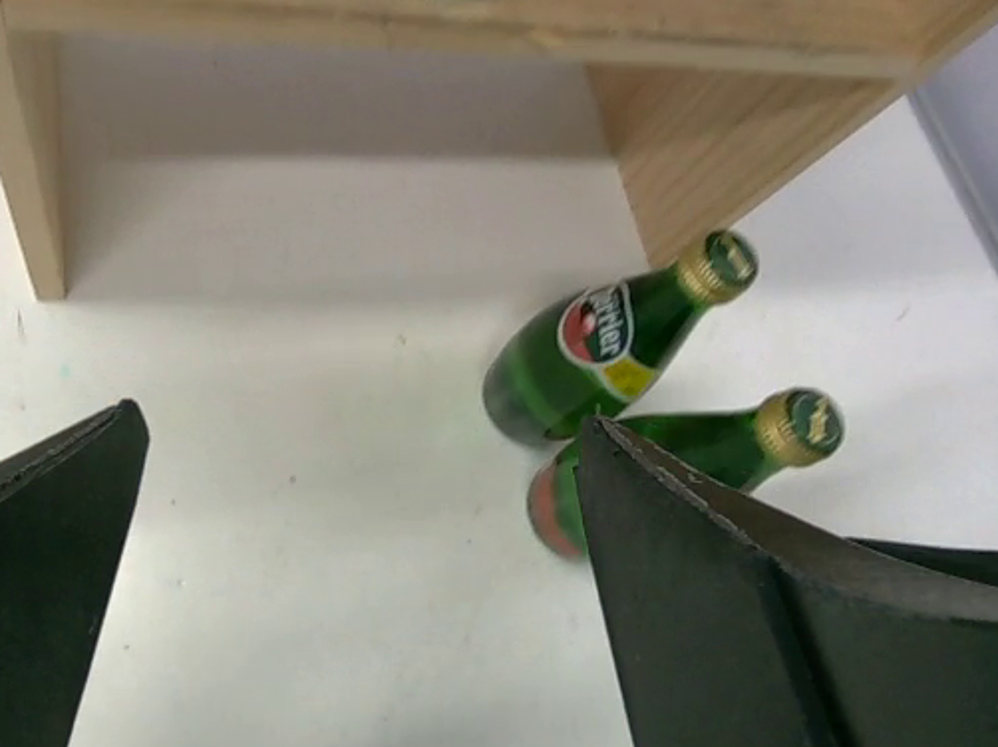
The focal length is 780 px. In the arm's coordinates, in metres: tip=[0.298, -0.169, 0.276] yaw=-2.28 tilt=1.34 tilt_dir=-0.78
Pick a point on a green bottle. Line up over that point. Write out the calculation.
Green bottle: pixel (792, 430)
Spot straight below the gripper: (216, 595)
Offset right in the image ~ 0.181 m
Offset up in the image ~ 0.045 m
Image right, in the arm's axes = (cos(yaw), sin(yaw)) = (cos(-2.28), sin(-2.28)) = (-0.651, -0.759)
Image up, in the arm's axes = (-sin(yaw), cos(yaw)) = (0.759, -0.651)
Move = offset right * image right + offset up * image up = 0.181 * (-0.651, -0.759) + 0.045 * (0.759, -0.651) = (-0.084, -0.167) m
Target = tip + move = (0.298, -0.169) + (-0.084, -0.167) = (0.214, -0.336) m
Length of the move = sqrt((-0.084)**2 + (-0.167)**2) = 0.187 m
Lined up to begin with (within 0.02 m)? 0.187 >= 0.02, so no
